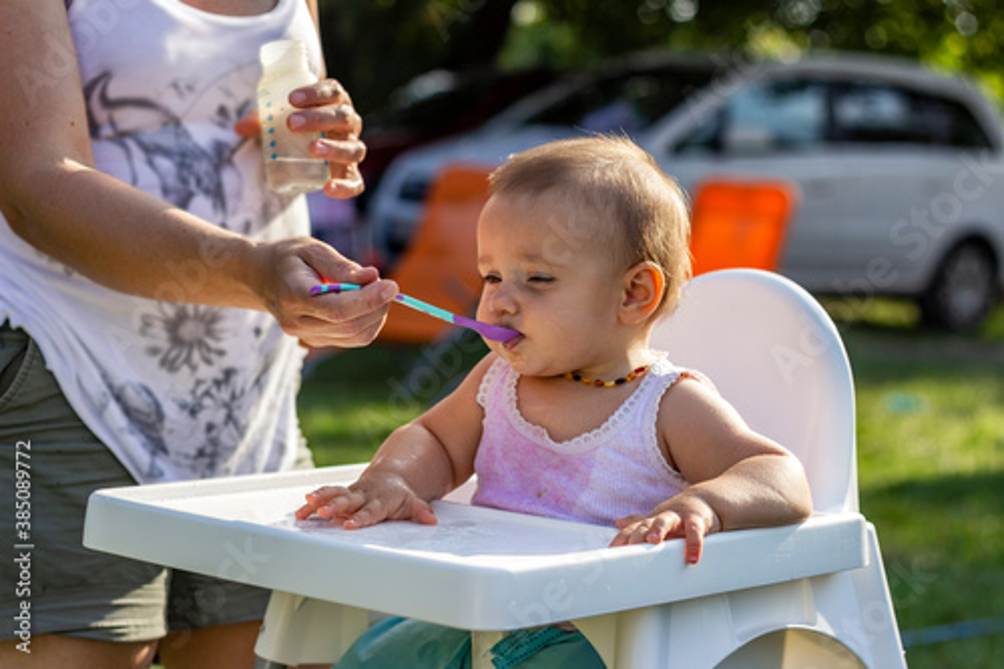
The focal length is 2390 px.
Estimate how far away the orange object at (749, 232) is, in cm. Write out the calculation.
Endpoints: (690, 221), (790, 221)
Physical size ≈ 24.3 cm
Size in pixels = 790 - 690 = 100 px
Distance from the camera = focal length · physical size / size in pixels = 2390 · 24.3 / 100 = 580.8 cm
